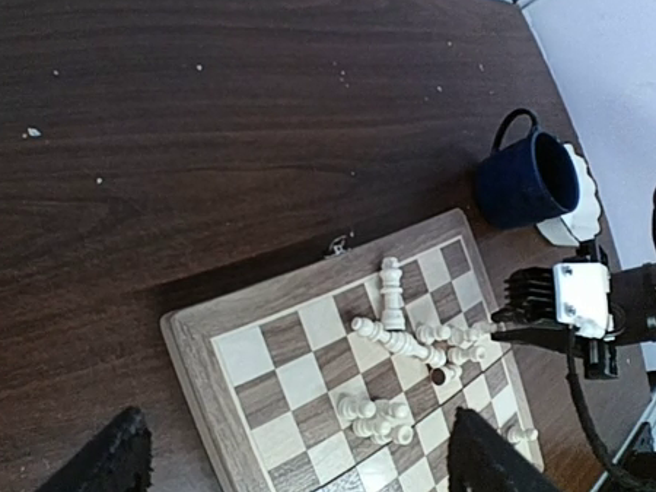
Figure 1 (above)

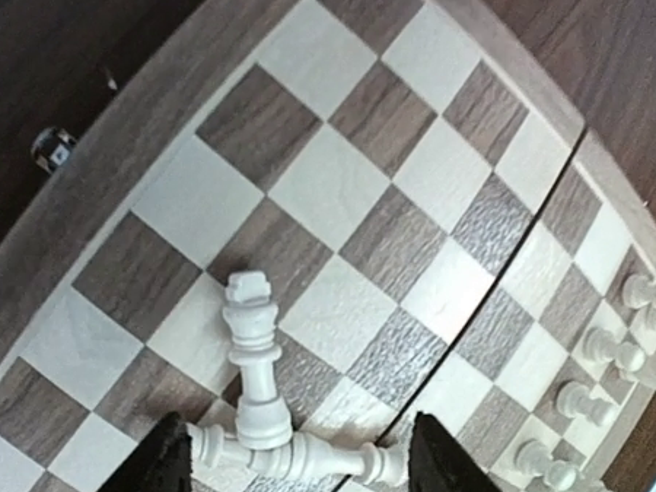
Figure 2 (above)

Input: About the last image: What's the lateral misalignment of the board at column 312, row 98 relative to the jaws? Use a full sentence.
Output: Centering the tool tip on the board at column 312, row 98 calls for a sideways translation of 0.3 centimeters right.
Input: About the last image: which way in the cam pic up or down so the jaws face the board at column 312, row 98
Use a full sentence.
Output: For the jaws to point directly at the board at column 312, row 98, the camera frame direction is up.
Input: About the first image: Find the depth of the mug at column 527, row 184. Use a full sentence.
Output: Along the camera's viewing axis, the mug at column 527, row 184 is 43.4 centimeters out.
